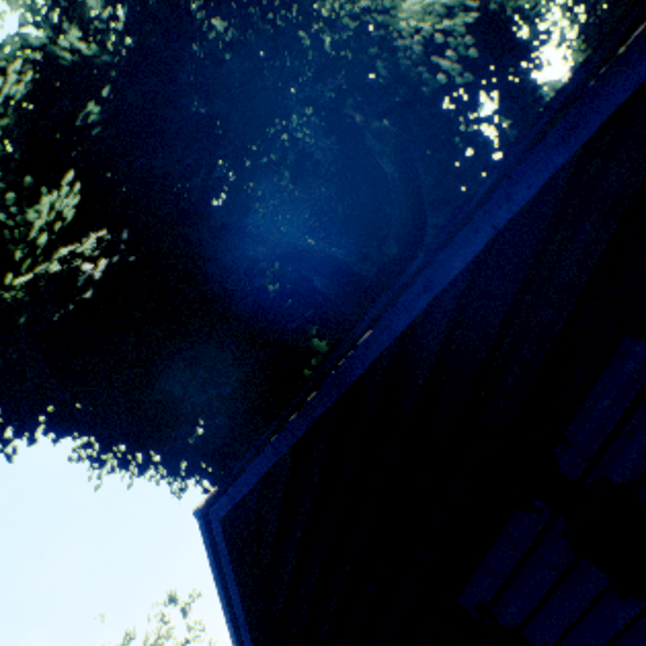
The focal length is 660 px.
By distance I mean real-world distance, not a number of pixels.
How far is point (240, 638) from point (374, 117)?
18689 mm

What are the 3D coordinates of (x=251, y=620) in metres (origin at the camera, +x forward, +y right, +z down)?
(6.73, -0.77, 3.08)

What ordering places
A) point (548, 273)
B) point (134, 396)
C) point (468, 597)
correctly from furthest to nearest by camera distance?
point (134, 396) → point (468, 597) → point (548, 273)

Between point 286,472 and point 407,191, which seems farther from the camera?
point 407,191

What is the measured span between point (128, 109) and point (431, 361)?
14.2 m

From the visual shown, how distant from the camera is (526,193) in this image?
9.94ft

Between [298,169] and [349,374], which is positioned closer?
[349,374]

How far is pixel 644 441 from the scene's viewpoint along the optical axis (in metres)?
3.92

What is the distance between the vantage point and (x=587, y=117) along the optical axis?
2758mm

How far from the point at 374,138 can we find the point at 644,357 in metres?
18.4

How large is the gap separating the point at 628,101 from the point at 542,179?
590mm

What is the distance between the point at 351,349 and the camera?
3.91m

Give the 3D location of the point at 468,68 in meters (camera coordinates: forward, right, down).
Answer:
(24.96, 5.14, -9.30)

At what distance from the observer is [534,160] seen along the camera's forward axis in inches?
116

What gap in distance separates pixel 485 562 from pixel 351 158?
2109 cm

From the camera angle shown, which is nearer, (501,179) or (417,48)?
(501,179)

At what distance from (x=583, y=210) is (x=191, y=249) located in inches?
638

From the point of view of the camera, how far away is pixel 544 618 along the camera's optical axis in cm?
504

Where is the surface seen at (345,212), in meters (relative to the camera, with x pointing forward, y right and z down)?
(23.41, 0.65, -3.90)

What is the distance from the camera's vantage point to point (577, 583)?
470 cm

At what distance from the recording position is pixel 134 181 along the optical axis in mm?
17524

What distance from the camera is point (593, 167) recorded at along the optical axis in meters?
3.35

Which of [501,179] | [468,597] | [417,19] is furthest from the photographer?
[417,19]
